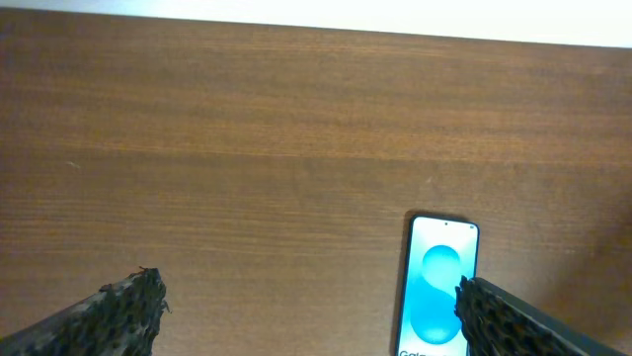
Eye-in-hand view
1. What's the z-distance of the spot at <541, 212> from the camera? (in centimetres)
36.8
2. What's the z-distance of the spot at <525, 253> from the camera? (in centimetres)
36.1
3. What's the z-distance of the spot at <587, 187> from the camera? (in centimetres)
37.6
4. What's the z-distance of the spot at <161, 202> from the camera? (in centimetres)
33.4
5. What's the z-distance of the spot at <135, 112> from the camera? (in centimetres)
34.1
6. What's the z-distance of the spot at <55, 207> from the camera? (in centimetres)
32.5
